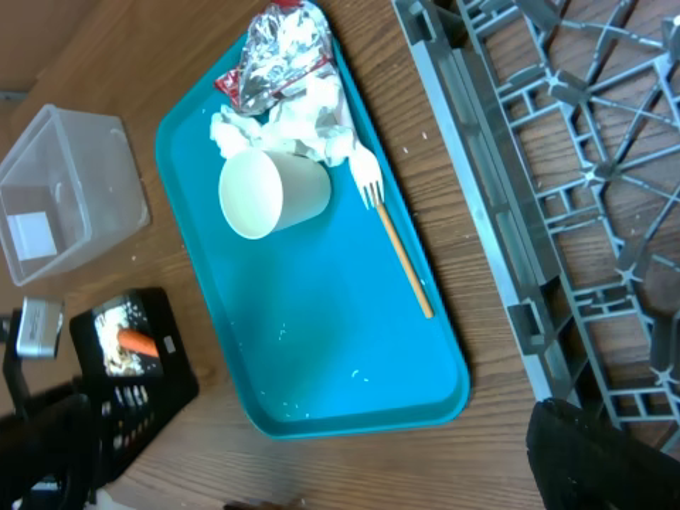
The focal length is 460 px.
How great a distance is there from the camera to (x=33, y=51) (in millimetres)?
718

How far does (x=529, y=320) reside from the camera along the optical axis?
0.266 metres

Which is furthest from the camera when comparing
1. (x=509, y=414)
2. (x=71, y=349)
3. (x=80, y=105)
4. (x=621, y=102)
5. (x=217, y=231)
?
(x=71, y=349)

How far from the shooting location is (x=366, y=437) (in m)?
0.474

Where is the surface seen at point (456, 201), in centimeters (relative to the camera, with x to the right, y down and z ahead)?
(9.3, -4.3, 37.4)

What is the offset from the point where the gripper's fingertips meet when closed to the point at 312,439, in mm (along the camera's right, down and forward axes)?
(-26, 175, 426)

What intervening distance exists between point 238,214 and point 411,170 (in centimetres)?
15.3

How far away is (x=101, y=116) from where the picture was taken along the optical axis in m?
0.608

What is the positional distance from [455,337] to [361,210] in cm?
13.8

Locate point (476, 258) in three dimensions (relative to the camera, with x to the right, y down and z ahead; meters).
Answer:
(0.108, 0.003, 0.373)

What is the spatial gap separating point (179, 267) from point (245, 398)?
199 mm

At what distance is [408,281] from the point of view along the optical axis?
1.339 feet

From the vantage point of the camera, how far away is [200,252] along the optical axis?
568 millimetres

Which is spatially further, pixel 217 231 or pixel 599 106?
pixel 217 231

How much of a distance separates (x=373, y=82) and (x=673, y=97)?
0.698ft

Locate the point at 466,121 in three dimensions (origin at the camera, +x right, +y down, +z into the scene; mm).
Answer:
(76, -81, 280)

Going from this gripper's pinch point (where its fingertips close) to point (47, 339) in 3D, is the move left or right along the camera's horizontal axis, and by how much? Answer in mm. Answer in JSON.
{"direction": "left", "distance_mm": 192}

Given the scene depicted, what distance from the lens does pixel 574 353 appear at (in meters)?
0.314

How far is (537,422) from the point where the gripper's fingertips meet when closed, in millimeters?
46

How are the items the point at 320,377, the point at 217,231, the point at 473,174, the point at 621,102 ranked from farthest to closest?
1. the point at 217,231
2. the point at 320,377
3. the point at 621,102
4. the point at 473,174

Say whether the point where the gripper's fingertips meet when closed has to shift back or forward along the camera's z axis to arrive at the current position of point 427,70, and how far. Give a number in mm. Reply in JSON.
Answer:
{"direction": "forward", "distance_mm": 170}

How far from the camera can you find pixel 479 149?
28.0 cm

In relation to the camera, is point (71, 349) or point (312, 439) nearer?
point (312, 439)

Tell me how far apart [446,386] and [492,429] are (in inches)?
1.95

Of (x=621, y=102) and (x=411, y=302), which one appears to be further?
(x=411, y=302)

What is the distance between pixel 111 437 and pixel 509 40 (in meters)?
0.367

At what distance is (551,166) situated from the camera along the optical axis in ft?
1.051
